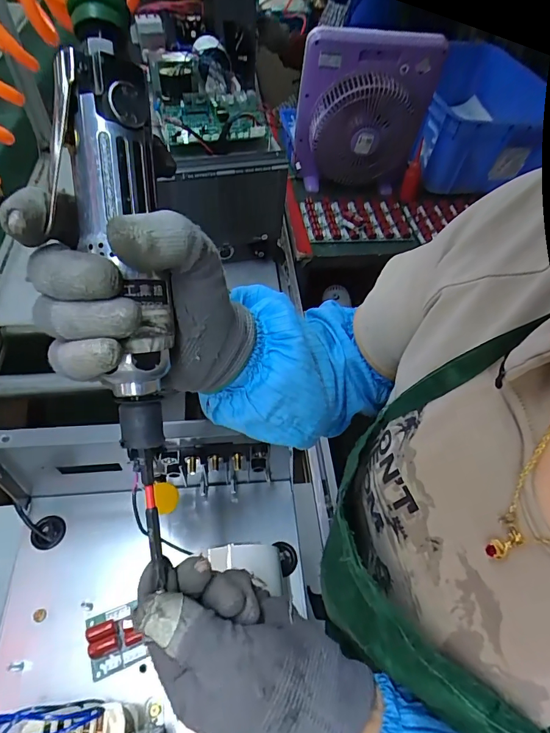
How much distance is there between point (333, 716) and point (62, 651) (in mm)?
247

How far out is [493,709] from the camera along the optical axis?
19.3 centimetres

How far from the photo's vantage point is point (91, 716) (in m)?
0.26

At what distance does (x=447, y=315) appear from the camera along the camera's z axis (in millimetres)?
257

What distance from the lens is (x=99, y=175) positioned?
181mm

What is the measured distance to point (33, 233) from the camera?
0.17 metres

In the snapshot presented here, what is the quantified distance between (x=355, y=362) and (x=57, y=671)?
347 mm

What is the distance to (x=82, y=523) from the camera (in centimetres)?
39.9

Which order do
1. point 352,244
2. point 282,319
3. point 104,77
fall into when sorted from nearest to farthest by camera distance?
1. point 104,77
2. point 282,319
3. point 352,244

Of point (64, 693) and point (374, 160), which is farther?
point (374, 160)

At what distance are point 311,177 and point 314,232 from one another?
0.639ft

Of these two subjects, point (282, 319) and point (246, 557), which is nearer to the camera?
point (282, 319)

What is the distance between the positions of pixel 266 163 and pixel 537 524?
762mm

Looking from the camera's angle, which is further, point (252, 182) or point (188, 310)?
point (252, 182)

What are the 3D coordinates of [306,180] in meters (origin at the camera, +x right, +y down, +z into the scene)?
(0.083, -0.493, 1.094)

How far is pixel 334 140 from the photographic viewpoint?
980mm

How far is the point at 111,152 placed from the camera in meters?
0.18

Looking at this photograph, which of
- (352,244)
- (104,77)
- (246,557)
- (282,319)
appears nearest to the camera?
(104,77)

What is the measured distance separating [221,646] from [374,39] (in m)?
1.04

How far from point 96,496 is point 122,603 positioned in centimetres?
10.4

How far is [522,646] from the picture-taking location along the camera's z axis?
0.19 meters

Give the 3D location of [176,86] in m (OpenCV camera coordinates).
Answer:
(-0.206, -0.584, 0.863)

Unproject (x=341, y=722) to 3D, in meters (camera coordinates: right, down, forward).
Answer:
(0.034, 0.182, 0.211)
